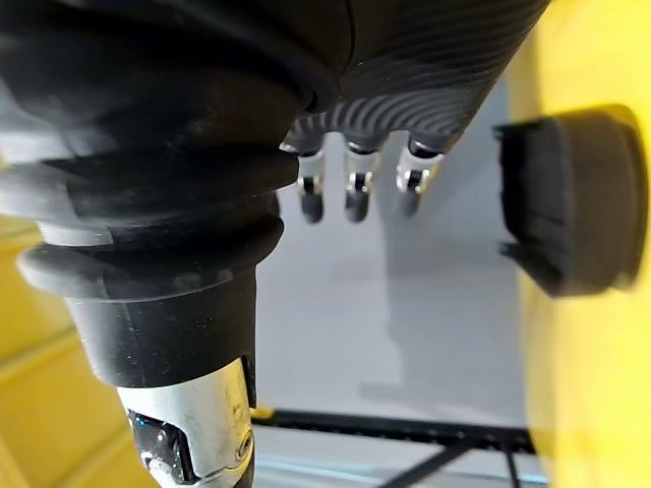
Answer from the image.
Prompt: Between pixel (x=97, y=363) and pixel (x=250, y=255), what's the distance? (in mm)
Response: 45 mm

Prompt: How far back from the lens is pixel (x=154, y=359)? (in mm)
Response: 74 mm

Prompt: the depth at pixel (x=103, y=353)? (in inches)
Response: 2.8 in

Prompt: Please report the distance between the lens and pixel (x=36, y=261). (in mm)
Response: 58 mm

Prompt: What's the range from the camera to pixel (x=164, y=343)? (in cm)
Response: 7.3 cm

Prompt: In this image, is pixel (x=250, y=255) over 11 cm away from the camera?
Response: No

